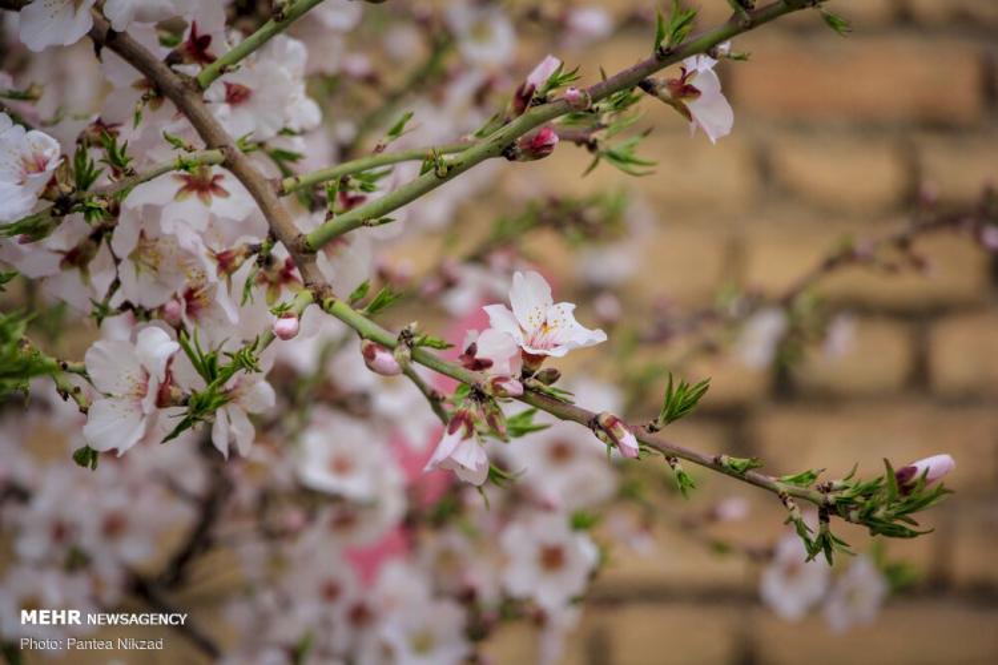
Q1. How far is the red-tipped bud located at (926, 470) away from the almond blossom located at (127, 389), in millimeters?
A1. approximately 242 millimeters

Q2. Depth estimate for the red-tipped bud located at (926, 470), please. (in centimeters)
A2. approximately 47.5 centimeters

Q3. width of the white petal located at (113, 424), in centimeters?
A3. approximately 1.7 centimeters

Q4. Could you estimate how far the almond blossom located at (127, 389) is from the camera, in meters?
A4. approximately 0.506 meters

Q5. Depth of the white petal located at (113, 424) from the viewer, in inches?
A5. approximately 19.7 inches

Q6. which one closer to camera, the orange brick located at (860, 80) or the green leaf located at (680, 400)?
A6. the green leaf

